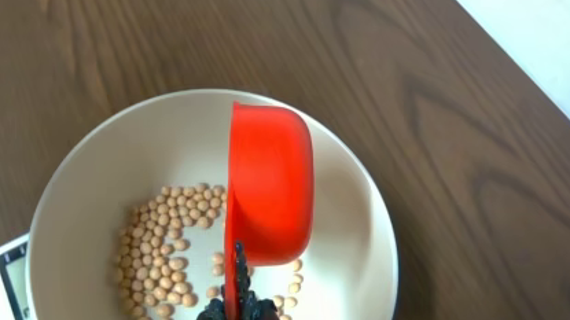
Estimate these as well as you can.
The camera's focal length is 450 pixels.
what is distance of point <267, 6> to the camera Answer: 41.3 cm
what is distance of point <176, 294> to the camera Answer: 23.9 cm
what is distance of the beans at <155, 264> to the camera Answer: 24.4 cm
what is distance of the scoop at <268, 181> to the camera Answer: 13.5 cm
